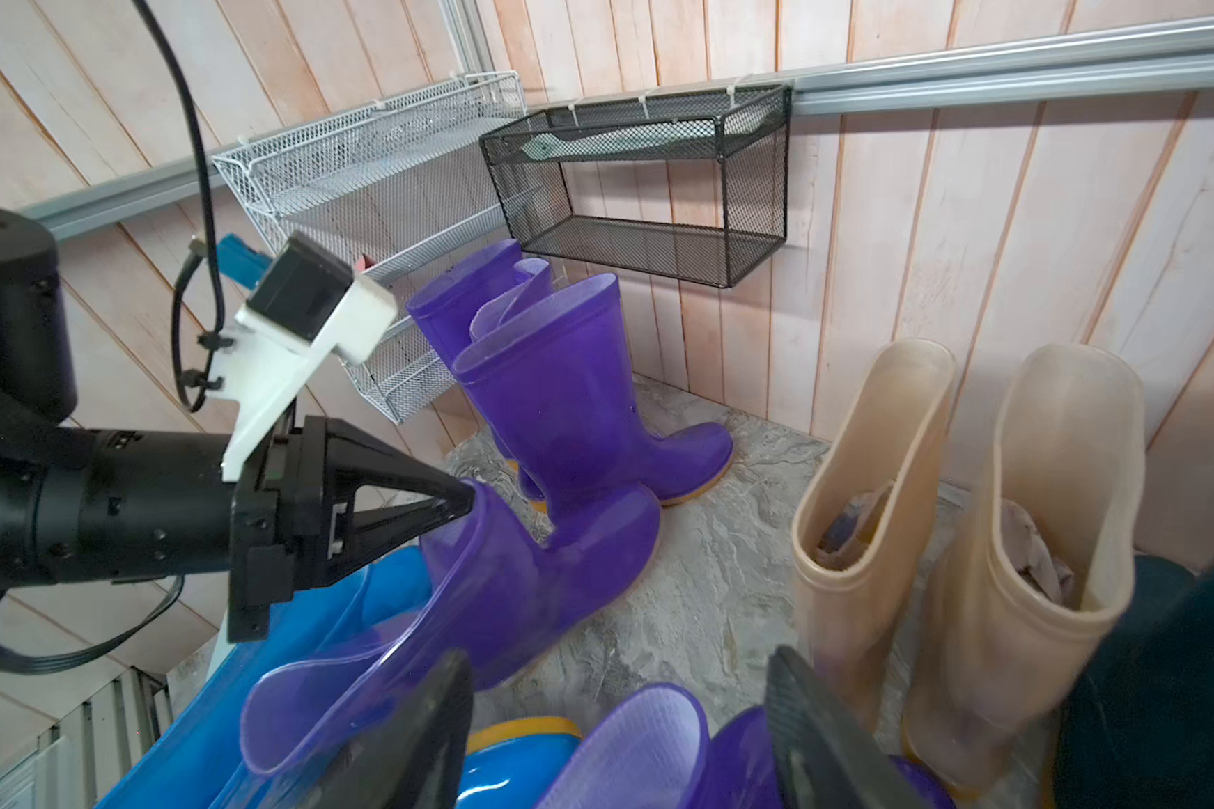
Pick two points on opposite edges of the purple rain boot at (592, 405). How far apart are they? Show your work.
Actual size ≈ 23.1 cm
Opposite edges: (527, 309), (646, 486)
Size in the image = √((646 − 527)² + (486 − 309)²) = 213 px
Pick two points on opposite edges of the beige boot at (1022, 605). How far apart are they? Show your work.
Actual size ≈ 27.6 cm
Opposite edges: (948, 785), (1124, 363)
Size in the image = √((1124 − 948)² + (785 − 363)²) = 457 px
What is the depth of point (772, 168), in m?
0.466
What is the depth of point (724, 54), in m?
0.487
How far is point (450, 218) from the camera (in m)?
0.658
